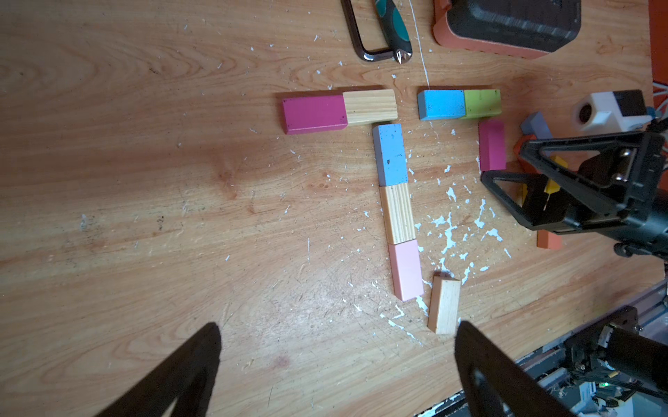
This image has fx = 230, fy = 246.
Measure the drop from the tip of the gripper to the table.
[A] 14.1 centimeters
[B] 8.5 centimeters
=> A
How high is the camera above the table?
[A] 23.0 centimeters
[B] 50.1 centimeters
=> A
